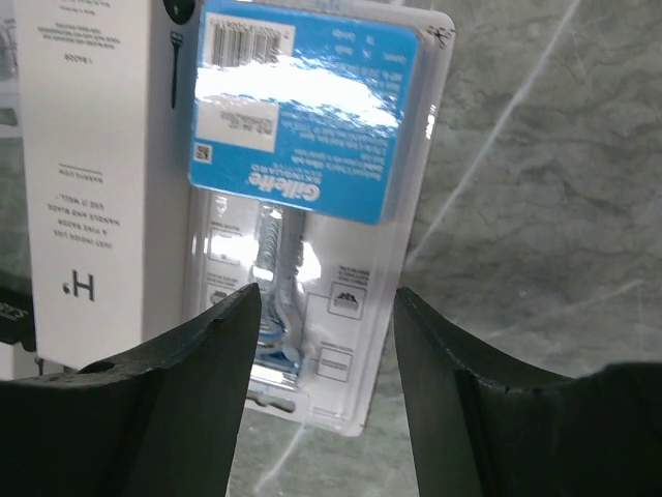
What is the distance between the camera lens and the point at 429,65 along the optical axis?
0.519 feet

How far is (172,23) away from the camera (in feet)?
0.483

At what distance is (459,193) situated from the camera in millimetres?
169

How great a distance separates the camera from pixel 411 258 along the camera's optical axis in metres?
0.180

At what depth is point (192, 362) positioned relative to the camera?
0.281 feet

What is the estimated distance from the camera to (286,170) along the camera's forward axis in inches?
6.15

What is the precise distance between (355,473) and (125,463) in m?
0.183

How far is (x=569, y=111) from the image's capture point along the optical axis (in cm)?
15.4

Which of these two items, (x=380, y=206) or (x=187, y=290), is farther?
(x=187, y=290)

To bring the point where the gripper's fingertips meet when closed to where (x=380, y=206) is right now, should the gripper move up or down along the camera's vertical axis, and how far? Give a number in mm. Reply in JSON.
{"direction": "up", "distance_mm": 33}

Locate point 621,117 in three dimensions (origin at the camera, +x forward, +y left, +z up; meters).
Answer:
(0.152, -0.107, 0.049)

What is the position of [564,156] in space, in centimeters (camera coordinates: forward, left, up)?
(15.9, -8.9, 3.5)

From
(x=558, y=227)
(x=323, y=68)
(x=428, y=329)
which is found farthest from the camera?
(x=558, y=227)

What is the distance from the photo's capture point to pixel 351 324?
0.194 meters

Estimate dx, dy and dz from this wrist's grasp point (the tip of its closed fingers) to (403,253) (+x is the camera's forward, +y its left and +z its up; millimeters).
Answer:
(31, -34, 15)

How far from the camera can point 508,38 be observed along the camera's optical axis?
151 millimetres

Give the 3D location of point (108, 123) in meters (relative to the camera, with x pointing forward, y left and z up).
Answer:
(0.150, 0.086, 0.046)

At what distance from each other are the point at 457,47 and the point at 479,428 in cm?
14.2

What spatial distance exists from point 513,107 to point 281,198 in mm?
97

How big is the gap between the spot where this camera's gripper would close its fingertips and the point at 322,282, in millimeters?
42

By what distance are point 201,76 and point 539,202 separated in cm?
14.2

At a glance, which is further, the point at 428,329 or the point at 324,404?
the point at 324,404

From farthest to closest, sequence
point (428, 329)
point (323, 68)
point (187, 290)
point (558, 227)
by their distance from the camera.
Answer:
point (187, 290)
point (558, 227)
point (323, 68)
point (428, 329)

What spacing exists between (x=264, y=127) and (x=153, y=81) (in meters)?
0.042

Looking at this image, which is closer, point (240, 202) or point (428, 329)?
point (428, 329)

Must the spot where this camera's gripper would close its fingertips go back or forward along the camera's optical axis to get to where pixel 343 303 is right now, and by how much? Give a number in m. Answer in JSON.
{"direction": "forward", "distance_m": 0.042}

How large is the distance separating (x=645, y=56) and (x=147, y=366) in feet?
0.612
